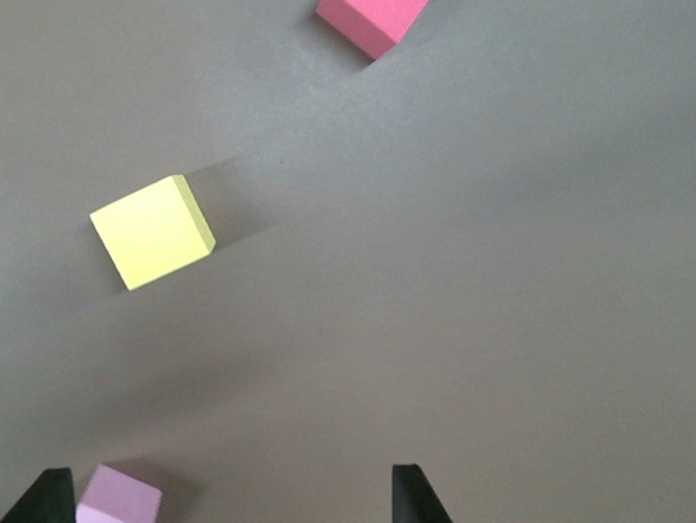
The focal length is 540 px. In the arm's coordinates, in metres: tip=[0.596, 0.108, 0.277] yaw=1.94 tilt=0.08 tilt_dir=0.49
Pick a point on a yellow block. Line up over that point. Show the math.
Yellow block: pixel (153, 231)
Spot straight below the gripper: (250, 284)
Offset right in the image ≈ -0.064 m
Offset up in the image ≈ 0.051 m
Image right, in the arm's axes = (cos(yaw), sin(yaw)) = (cos(1.94), sin(1.94)) = (-0.361, 0.933)
Image up, in the arm's axes = (-sin(yaw), cos(yaw)) = (-0.933, -0.361)
Move = offset right × image right + offset up × image up = -0.064 × (-0.361, 0.933) + 0.051 × (-0.933, -0.361) = (-0.024, -0.078) m
New position = tip + move = (0.596, 0.108) + (-0.024, -0.078) = (0.572, 0.030) m
Length of the move = √((-0.024)² + (-0.078)²) = 0.082 m
Lined up to begin with (within 0.02 m)? 0.082 ≥ 0.02, so no
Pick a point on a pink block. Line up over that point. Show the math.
Pink block: pixel (119, 505)
Spot straight below the gripper: (250, 284)
Offset right in the image ≈ -0.107 m
Offset up in the image ≈ -0.171 m
Image right, in the arm's axes = (cos(yaw), sin(yaw)) = (cos(1.94), sin(1.94)) = (-0.361, 0.933)
Image up, in the arm's axes = (-sin(yaw), cos(yaw)) = (-0.933, -0.361)
Move = offset right × image right + offset up × image up = -0.107 × (-0.361, 0.933) + (-0.171) × (-0.933, -0.361) = (0.198, -0.038) m
New position = tip + move = (0.596, 0.108) + (0.198, -0.038) = (0.794, 0.070) m
Length of the move = √(0.198² + (-0.038)²) = 0.202 m
Lined up to begin with (within 0.02 m)? 0.202 ≥ 0.02, so no
